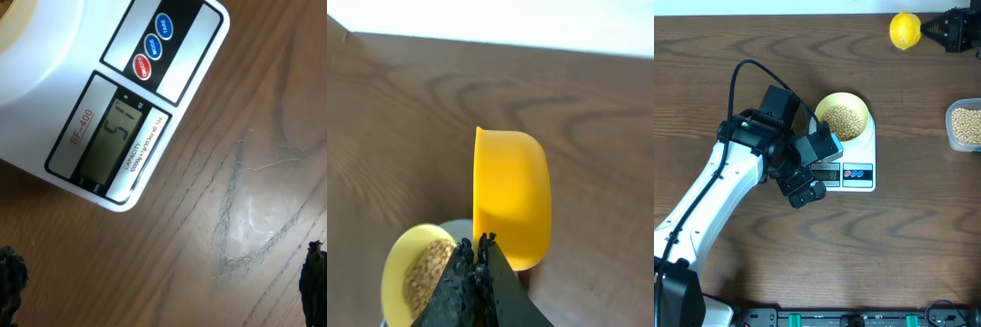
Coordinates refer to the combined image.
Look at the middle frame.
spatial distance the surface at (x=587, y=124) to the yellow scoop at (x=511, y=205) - 0.28m
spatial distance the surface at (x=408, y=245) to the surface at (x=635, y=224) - 0.25m
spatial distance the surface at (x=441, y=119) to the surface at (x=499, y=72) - 0.12m
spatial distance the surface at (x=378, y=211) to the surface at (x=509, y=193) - 0.45m
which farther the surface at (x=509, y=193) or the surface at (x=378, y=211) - the surface at (x=378, y=211)
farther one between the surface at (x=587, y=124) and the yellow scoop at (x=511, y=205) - the surface at (x=587, y=124)
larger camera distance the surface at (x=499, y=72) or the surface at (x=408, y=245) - the surface at (x=499, y=72)
